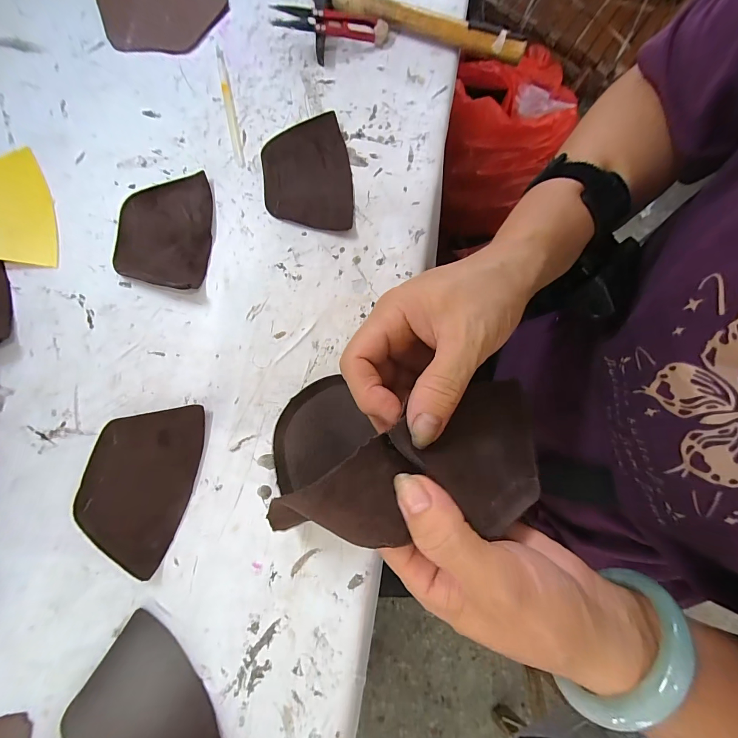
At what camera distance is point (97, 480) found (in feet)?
0.773

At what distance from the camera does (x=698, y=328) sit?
17.7 cm

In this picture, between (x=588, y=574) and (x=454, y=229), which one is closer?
(x=588, y=574)

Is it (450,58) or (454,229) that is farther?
(454,229)

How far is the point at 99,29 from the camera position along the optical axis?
1.063 ft

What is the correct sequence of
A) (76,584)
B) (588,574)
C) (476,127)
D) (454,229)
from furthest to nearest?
1. (454,229)
2. (476,127)
3. (76,584)
4. (588,574)

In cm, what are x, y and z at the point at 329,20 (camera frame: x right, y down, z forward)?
(-3.5, -30.7, 30.5)

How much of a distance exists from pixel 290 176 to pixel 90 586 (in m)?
0.332

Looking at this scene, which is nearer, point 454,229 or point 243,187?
point 243,187

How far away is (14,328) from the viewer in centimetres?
26.4

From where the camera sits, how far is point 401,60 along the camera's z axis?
32.3 centimetres

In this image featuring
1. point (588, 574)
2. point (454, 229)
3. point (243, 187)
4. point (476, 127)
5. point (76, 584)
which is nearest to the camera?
point (588, 574)

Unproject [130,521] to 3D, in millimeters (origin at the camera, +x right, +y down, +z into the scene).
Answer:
(-160, 102, 232)

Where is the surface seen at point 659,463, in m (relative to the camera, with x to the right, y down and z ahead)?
(0.171, 0.056, 0.203)

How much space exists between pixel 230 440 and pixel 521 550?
195mm

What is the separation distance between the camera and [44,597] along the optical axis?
22.7cm

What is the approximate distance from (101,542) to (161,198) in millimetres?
259

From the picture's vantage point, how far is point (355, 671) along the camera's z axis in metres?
0.224

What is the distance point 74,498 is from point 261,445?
0.126 meters

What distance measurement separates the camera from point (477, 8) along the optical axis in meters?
0.647

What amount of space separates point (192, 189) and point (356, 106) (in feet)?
0.530

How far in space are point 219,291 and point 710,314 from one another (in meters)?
0.306

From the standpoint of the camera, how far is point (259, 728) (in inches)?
8.43
